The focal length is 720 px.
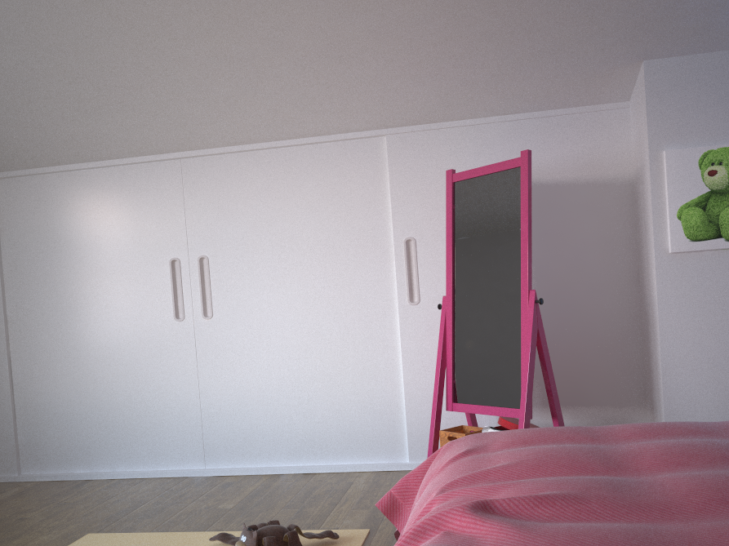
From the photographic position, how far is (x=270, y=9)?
2.77m

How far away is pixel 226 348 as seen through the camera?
3.90 m

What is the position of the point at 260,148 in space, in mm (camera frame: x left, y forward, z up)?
(550, 3868, 651)

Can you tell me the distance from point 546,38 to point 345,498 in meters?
2.16

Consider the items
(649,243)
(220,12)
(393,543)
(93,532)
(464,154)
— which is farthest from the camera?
(464,154)

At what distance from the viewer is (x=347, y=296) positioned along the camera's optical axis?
379cm

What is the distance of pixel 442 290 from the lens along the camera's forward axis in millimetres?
3683

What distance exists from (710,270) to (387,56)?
1.66 m

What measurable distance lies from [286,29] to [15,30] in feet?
3.41

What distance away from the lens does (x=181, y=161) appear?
156 inches

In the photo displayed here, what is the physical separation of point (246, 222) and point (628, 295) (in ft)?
6.53

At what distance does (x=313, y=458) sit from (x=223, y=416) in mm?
549

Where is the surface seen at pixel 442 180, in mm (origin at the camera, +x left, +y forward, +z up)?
(-397, 3696, 464)

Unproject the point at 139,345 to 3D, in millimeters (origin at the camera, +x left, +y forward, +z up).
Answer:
(1249, 3997, -403)

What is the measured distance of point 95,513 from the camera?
329 centimetres

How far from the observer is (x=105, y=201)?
4.05 m

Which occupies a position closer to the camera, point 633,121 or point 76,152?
point 633,121

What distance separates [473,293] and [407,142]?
92 cm

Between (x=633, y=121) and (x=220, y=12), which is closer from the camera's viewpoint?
(x=220, y=12)

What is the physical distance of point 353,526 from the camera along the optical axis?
2.83m

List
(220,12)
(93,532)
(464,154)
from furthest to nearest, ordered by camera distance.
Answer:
(464,154) > (93,532) > (220,12)

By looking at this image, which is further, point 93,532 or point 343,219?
point 343,219

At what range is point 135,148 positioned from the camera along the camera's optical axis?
3.89 m
